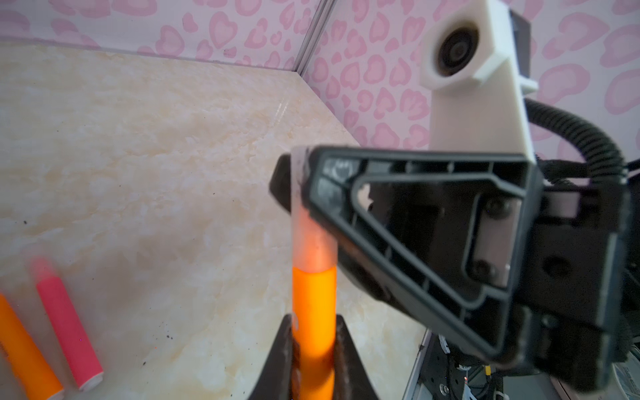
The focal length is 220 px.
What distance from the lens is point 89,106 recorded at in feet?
1.061

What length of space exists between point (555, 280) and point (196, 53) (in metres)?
0.686

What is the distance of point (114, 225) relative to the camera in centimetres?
25.9

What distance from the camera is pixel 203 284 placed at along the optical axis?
270mm

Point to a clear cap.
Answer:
(311, 239)

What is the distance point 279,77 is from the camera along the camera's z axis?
2.187 feet

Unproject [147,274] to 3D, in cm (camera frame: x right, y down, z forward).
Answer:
(-18.2, 7.7, 24.8)

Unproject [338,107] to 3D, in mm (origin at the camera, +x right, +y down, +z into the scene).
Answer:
(91, -294, 763)

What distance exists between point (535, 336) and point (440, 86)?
0.108 m

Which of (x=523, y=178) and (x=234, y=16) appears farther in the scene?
(x=234, y=16)

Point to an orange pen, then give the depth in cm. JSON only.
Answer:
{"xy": [314, 294], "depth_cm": 6.9}

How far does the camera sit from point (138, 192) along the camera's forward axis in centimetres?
29.1

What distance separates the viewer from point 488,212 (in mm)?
82

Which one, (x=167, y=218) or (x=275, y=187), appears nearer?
(x=275, y=187)

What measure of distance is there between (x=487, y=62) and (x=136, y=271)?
33.3 centimetres

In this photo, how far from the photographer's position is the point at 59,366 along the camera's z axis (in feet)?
0.608

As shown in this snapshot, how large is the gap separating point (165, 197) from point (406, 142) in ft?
2.017

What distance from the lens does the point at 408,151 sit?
68 mm

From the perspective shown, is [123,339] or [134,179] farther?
[134,179]
